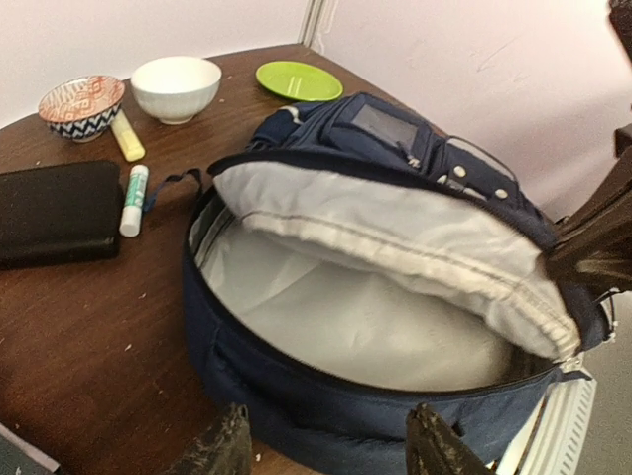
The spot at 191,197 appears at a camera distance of 13.3 inches.
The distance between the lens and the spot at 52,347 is 8.1 inches.
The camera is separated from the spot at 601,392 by 11.7 inches.
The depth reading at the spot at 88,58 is 15.7 inches.
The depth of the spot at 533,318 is 5.2 inches.
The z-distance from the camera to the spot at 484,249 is 5.3 inches.
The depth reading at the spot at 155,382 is 8.6 inches.
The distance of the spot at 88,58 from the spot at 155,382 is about 19.6 inches.
